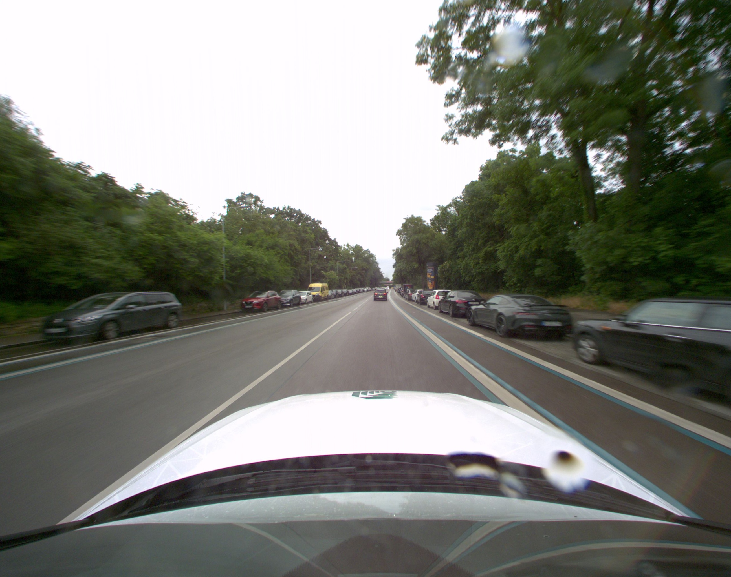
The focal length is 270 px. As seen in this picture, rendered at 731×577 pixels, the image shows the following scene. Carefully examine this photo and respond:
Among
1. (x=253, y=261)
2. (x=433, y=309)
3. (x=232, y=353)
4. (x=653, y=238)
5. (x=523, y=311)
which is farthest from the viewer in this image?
(x=253, y=261)

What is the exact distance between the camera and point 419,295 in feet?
85.9

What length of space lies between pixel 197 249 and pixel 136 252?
3.71 meters

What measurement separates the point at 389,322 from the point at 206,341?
23.1 ft

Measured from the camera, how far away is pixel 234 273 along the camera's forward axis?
2273cm

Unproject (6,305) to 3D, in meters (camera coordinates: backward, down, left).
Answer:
(-11.14, 0.76, 14.85)

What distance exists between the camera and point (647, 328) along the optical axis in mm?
4368

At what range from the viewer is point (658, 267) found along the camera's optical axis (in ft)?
36.8

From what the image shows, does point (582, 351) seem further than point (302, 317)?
No

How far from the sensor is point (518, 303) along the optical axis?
8462 millimetres

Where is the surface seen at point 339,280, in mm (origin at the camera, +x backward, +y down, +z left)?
(-67854, -1492, 7749)

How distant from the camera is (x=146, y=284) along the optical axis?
17.5m

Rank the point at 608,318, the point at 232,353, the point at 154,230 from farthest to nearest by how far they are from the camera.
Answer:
the point at 154,230 > the point at 232,353 > the point at 608,318

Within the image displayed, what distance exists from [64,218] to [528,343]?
19.6 metres

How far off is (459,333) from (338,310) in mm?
11870

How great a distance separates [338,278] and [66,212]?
181 ft

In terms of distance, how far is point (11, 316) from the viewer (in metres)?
9.89

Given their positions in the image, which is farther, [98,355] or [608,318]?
[98,355]

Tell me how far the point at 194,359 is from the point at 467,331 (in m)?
8.28

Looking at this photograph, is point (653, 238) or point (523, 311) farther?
point (653, 238)

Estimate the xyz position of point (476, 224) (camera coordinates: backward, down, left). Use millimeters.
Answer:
(-25911, -5809, -10065)

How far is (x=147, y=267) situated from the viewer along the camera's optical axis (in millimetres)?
17156

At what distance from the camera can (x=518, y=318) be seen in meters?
8.01
